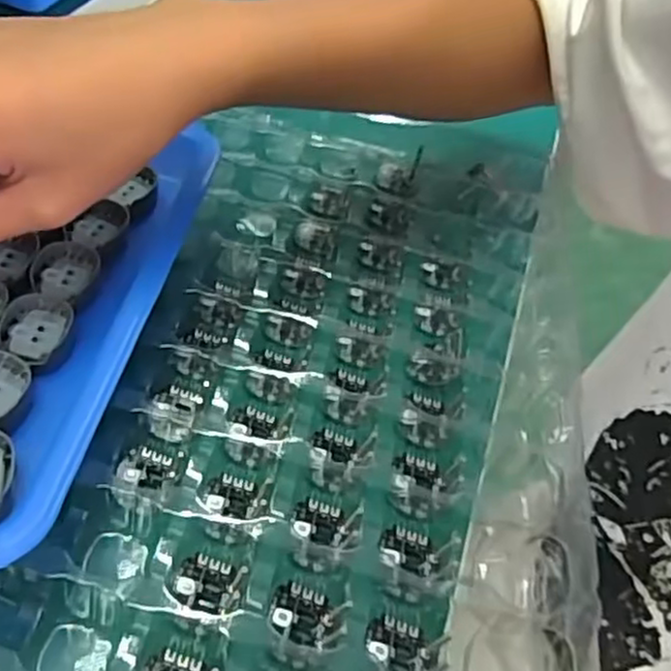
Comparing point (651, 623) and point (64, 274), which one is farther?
point (651, 623)

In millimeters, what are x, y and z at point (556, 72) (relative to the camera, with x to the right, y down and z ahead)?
(97, -121, 329)

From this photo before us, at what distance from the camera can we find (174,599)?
0.231 m

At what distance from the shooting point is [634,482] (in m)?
0.290

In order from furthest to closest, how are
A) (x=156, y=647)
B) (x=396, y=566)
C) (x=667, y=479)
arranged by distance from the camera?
(x=667, y=479) > (x=396, y=566) > (x=156, y=647)

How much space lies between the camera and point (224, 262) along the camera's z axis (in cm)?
32.8

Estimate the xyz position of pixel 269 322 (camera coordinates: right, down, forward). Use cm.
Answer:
(-3.1, -0.6, 30.9)

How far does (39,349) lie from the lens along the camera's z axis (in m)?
0.241

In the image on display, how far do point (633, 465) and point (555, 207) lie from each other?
160 millimetres

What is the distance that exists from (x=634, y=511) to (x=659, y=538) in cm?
1.3

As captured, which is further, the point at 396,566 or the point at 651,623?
the point at 651,623

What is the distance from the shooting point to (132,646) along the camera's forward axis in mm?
218

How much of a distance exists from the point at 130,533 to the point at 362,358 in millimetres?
123

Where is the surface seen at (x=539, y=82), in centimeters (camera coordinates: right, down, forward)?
(9.5, -12.3, 34.7)

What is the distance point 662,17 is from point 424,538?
0.719 feet

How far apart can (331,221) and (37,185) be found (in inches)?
7.22

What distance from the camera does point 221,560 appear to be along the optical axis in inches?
9.52

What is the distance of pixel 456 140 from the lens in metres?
0.391

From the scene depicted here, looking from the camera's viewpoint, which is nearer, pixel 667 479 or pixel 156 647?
pixel 156 647

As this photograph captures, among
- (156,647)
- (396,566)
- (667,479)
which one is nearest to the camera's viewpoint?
(156,647)

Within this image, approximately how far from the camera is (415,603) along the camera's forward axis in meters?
0.249

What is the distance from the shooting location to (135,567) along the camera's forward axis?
23.4 centimetres

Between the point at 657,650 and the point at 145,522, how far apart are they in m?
0.206
